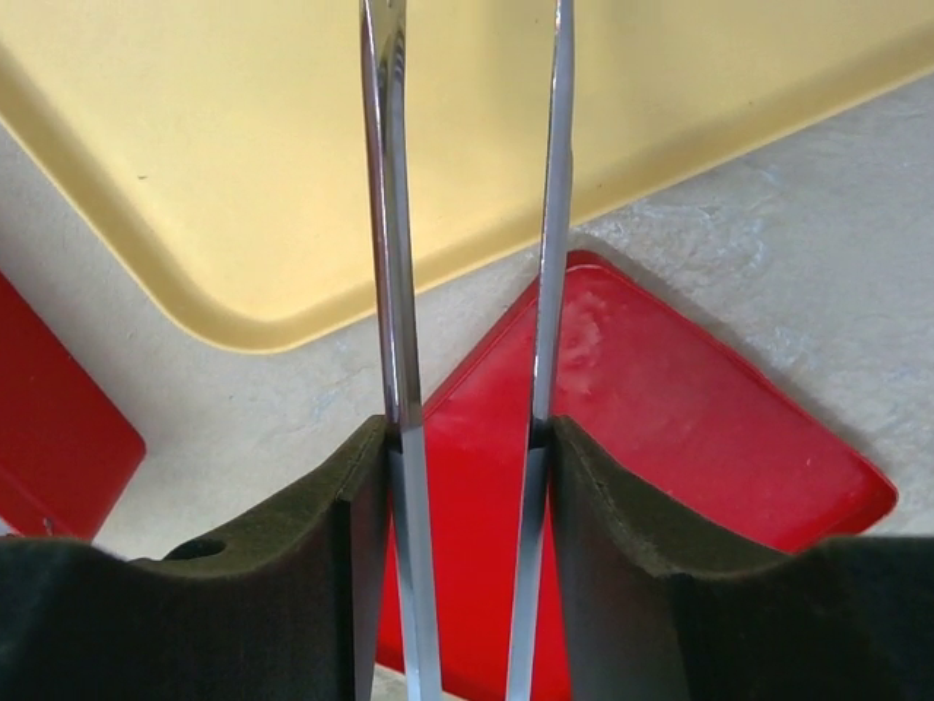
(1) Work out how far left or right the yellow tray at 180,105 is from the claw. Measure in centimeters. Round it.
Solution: left: 9
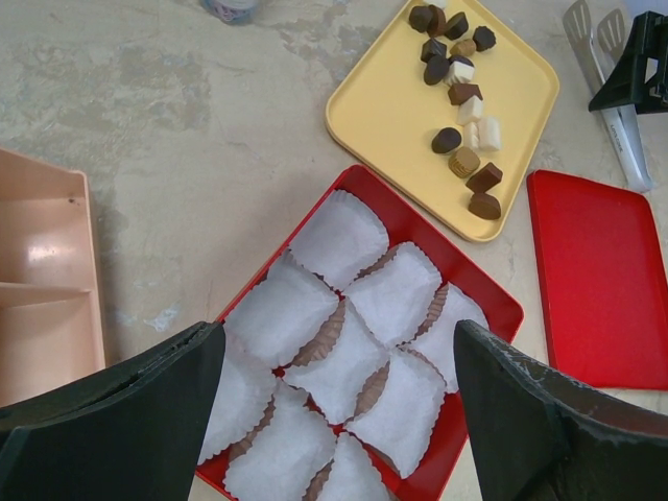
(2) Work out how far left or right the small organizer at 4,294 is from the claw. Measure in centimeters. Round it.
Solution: left: 19
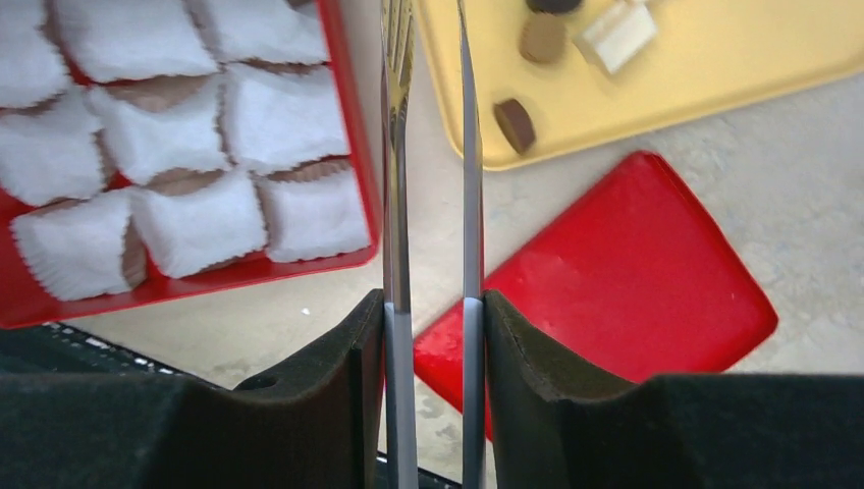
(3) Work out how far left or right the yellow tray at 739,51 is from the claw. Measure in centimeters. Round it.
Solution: right: 21
